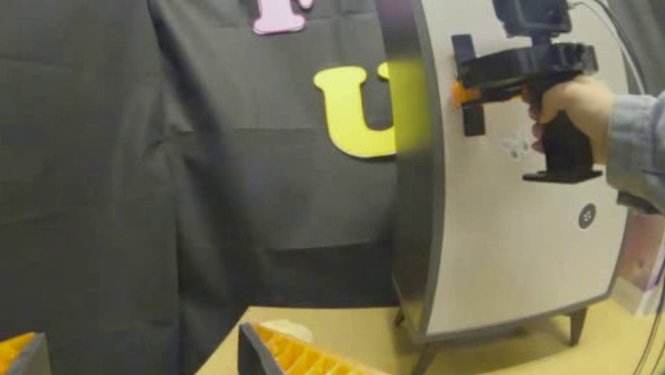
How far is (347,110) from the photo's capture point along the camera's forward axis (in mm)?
1277

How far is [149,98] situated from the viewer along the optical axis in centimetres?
114.5

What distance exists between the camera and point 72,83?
2.710 feet

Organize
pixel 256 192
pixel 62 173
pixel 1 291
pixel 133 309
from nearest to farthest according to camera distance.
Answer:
1. pixel 1 291
2. pixel 62 173
3. pixel 133 309
4. pixel 256 192

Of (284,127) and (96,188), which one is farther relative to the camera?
(284,127)

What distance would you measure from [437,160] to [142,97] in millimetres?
929

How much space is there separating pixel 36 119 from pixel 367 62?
3.322ft

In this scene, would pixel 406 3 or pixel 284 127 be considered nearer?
pixel 406 3

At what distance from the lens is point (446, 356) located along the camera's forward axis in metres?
0.78

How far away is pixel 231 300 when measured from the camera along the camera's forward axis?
4.093 feet

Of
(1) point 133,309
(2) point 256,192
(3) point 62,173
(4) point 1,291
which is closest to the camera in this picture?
(4) point 1,291

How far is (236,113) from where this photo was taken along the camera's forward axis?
1.24 m

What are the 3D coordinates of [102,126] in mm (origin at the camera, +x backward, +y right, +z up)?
(-942, -594, 176)

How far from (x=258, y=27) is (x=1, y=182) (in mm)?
1028

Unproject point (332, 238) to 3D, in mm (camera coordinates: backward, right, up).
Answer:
(-1236, 7, -169)

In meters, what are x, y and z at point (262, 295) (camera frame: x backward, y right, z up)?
(-1.245, -0.190, -0.379)

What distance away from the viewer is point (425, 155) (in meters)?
0.66

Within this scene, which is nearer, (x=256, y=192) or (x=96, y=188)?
(x=96, y=188)

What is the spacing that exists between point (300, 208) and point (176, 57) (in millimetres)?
681

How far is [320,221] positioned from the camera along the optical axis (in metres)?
1.24

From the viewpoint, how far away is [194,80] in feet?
3.98

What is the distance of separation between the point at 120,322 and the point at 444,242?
81.6 centimetres

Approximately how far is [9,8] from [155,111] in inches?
23.85
